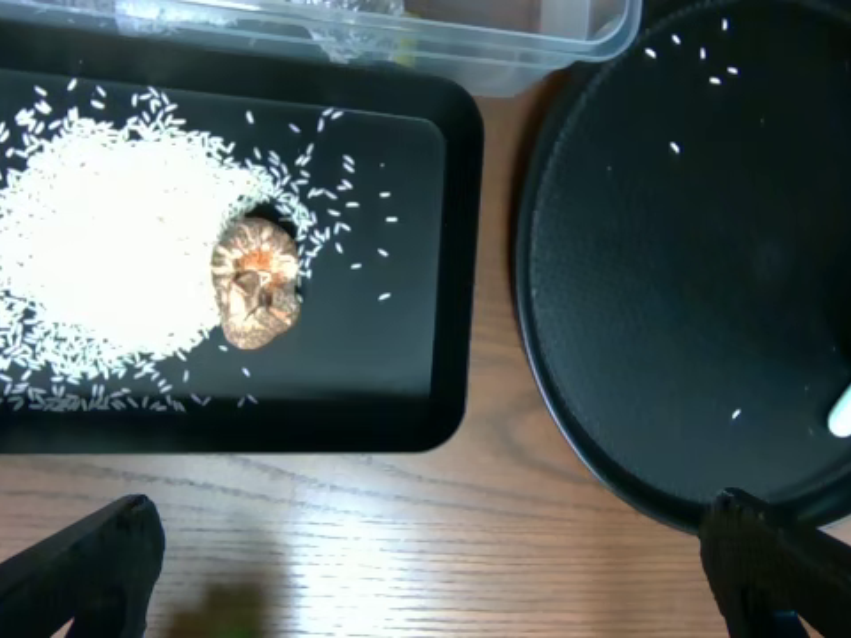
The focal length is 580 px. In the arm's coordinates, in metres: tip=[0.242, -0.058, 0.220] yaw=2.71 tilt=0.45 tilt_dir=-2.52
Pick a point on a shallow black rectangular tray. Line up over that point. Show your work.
Shallow black rectangular tray: pixel (360, 383)
Where the gripper would land: (336, 351)
Error right in the picture ≈ 0.013 m
Error up in the picture ≈ -0.019 m
Picture right, in the arm's axes = (cos(yaw), sin(yaw)) = (cos(2.71), sin(2.71)) = (-0.908, 0.418)
Picture up, in the arm's axes = (-sin(yaw), cos(yaw)) = (-0.418, -0.908)
Move = error right × picture right + error up × picture up = 0.013 × (-0.908, 0.418) + (-0.019) × (-0.418, -0.908) = (-0.004, 0.023) m
New position = tip + move = (0.242, -0.058) + (-0.004, 0.023) = (0.238, -0.035) m
Distance to move = √((-0.004)² + 0.023²) = 0.023 m
Lined up before moving (within 0.02 m)? 0.023 ≥ 0.02, so no
